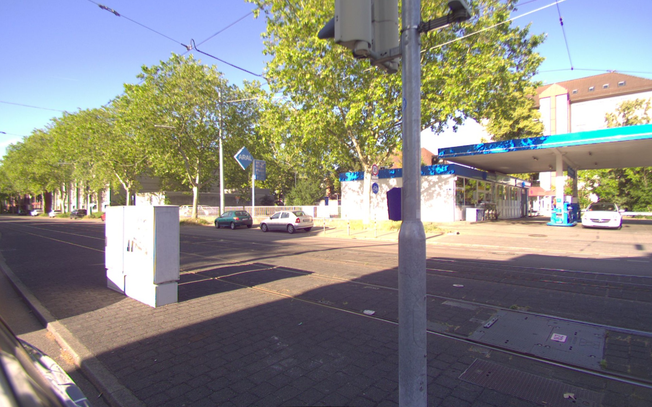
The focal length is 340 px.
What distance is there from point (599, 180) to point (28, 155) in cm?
9098

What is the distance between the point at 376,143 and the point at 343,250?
11017 mm

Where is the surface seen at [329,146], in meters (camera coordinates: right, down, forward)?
(0.65, -4.29, 26.92)

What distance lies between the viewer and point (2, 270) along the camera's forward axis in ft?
26.1

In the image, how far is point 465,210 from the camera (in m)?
24.4

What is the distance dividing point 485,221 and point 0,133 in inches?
1209

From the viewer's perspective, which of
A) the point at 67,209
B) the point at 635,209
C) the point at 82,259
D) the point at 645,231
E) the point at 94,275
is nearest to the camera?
the point at 94,275

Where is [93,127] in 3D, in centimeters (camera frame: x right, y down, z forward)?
(-2537, -820, 3780)

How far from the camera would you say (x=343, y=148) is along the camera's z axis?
966 inches

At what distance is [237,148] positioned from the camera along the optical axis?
33265mm

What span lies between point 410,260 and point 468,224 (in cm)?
1478

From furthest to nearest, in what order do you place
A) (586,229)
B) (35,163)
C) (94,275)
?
(35,163) > (586,229) > (94,275)

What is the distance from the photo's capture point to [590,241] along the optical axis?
1353 centimetres

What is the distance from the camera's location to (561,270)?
7041 millimetres

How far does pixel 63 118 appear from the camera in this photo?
1975 inches

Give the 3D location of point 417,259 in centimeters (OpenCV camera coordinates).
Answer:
(253, 145, 888)

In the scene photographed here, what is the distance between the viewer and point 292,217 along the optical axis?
841 inches

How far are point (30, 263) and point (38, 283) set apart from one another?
328 centimetres

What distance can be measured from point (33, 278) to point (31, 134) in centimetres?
7722

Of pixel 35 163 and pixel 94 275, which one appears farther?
pixel 35 163

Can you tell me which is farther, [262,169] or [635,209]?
[635,209]

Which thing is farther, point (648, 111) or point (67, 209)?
point (67, 209)

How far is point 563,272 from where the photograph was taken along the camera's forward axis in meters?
6.82
